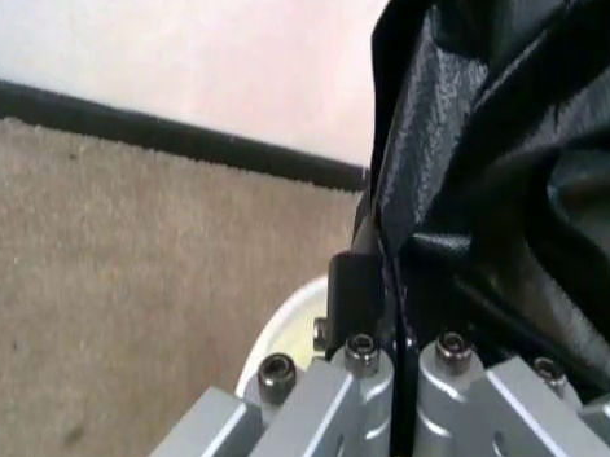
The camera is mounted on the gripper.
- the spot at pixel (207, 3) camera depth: 493 millimeters.
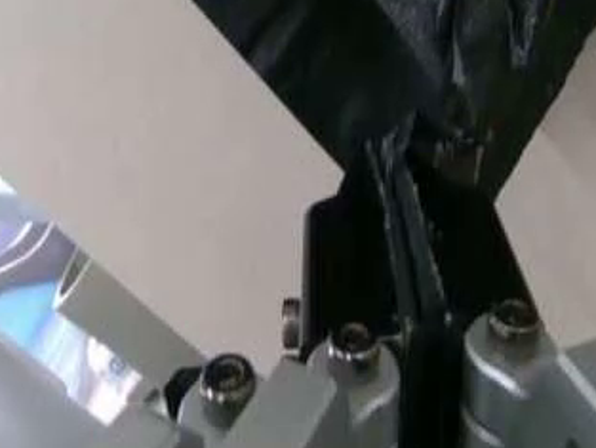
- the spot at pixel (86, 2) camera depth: 426 millimeters.
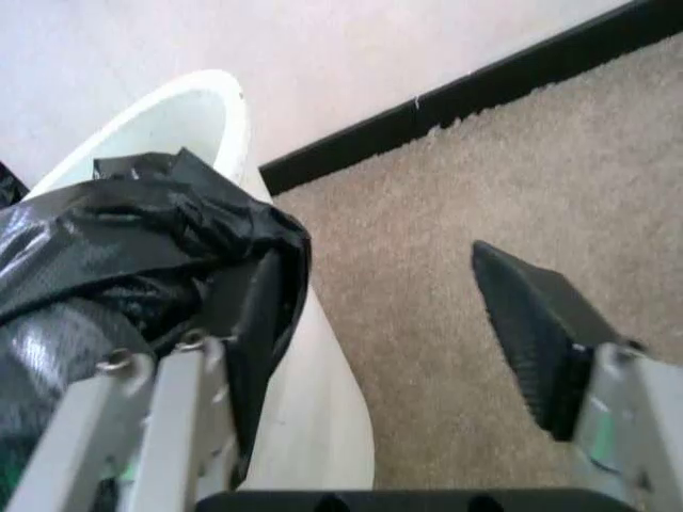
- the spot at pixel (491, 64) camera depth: 487 millimeters.
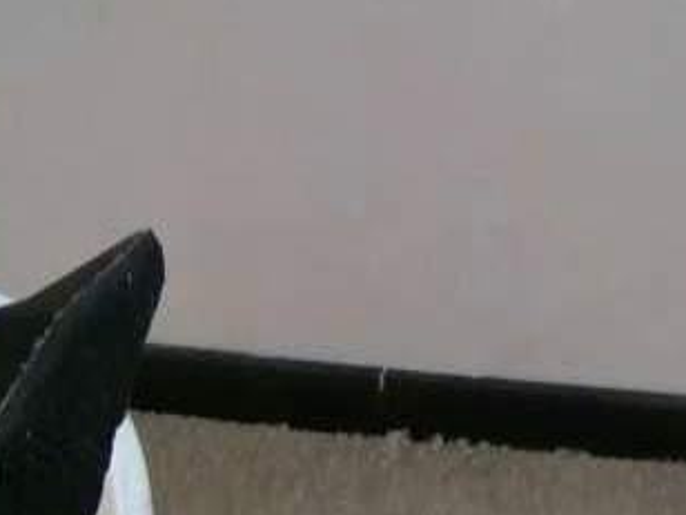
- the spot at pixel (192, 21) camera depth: 521 millimeters.
